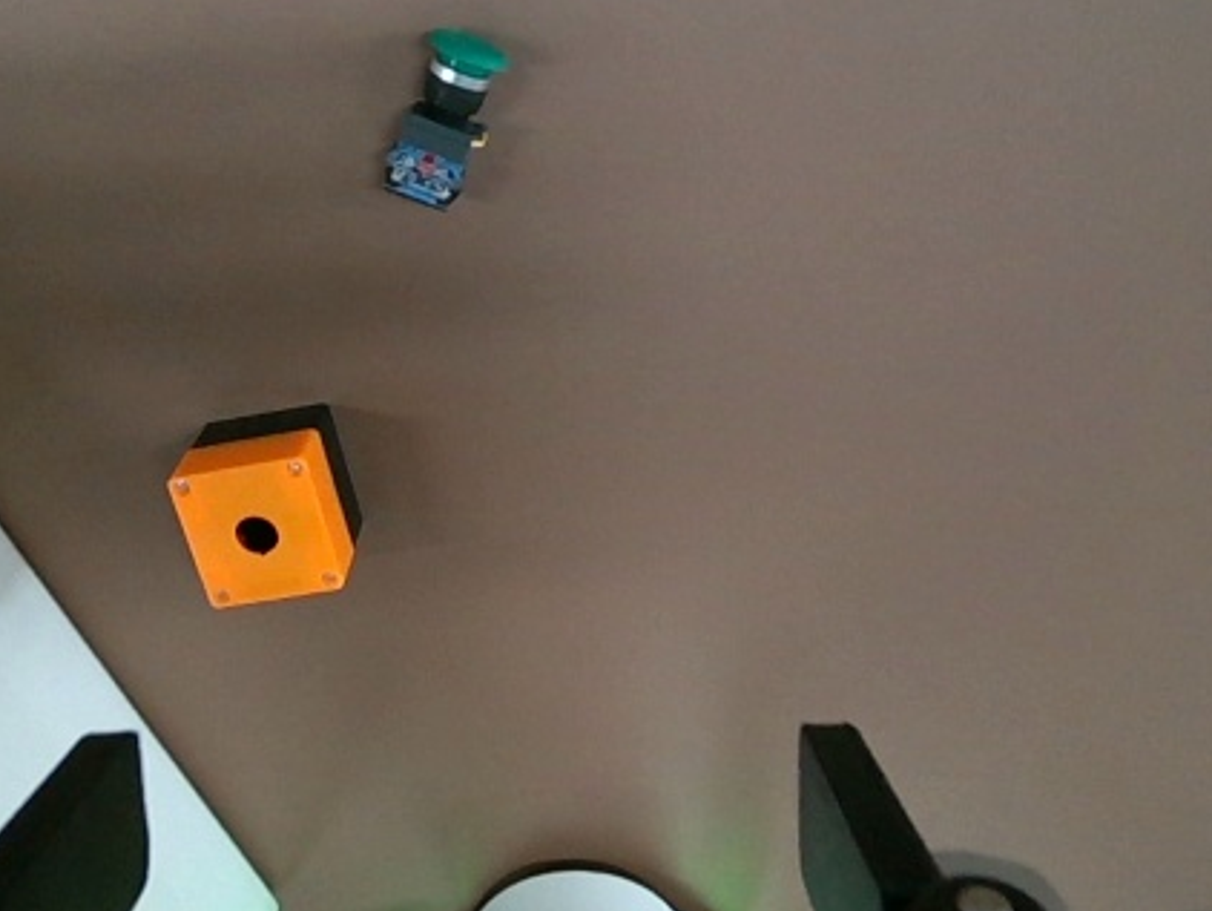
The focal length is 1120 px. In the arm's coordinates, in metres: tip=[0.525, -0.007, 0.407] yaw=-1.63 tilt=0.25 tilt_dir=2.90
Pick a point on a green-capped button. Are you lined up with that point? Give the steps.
Green-capped button: pixel (443, 119)
Going straight down, the gripper lands at: (553, 161)
Offset right in the picture ≈ -0.052 m
Offset up in the picture ≈ 0.024 m
Picture right, in the arm's axes = (cos(yaw), sin(yaw)) = (cos(-1.63), sin(-1.63)) = (-0.059, -0.998)
Picture up, in the arm's axes = (-sin(yaw), cos(yaw)) = (0.998, -0.059)
Move = offset right × picture right + offset up × picture up = -0.052 × (-0.059, -0.998) + 0.024 × (0.998, -0.059) = (0.027, 0.050) m
Target = tip + move = (0.525, -0.007) + (0.027, 0.050) = (0.552, 0.043) m
Length of the move = √(0.027² + 0.050²) = 0.057 m
Lined up (within 0.02 m)? 0.057 ≥ 0.02, so no
